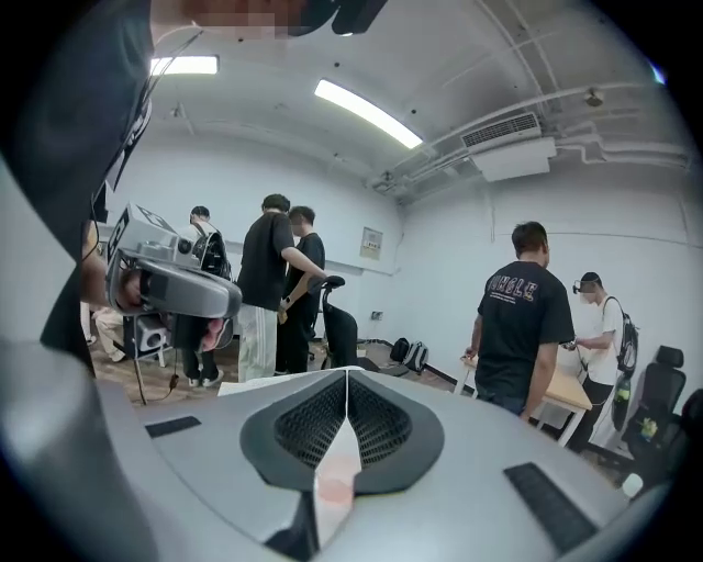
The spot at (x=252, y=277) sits 3.0 ft from the camera.
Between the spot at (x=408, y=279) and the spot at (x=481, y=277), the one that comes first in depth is the spot at (x=481, y=277).
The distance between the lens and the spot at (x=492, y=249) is 6.0 ft.
